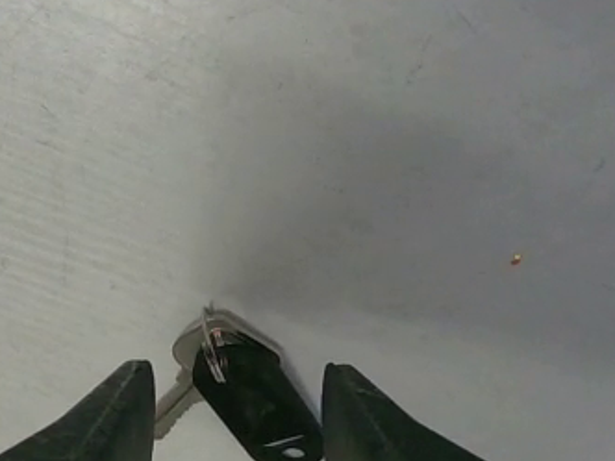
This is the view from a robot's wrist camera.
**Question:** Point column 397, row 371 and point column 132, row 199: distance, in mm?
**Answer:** 76

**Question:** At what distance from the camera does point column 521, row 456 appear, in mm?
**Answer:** 191

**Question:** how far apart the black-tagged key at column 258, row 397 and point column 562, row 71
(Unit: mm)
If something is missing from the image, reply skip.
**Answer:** 99

